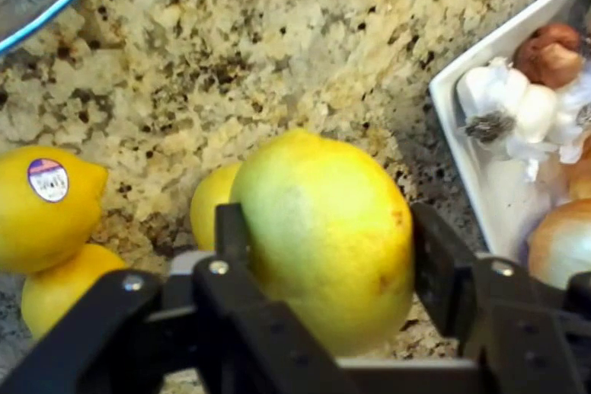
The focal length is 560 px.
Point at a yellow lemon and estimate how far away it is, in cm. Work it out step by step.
Pixel: (325, 261)
Edges: (261, 147), (399, 331)
Apparent size = √((399 - 261)² + (331 - 147)²) = 230 px
Actual size ≈ 6.8 cm
Depth = focal length × actual size / apparent size = 560 × 6.8 / 230 = 16.6 cm
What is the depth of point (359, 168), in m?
0.161
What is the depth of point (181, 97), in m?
0.303
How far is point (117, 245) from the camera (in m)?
0.323
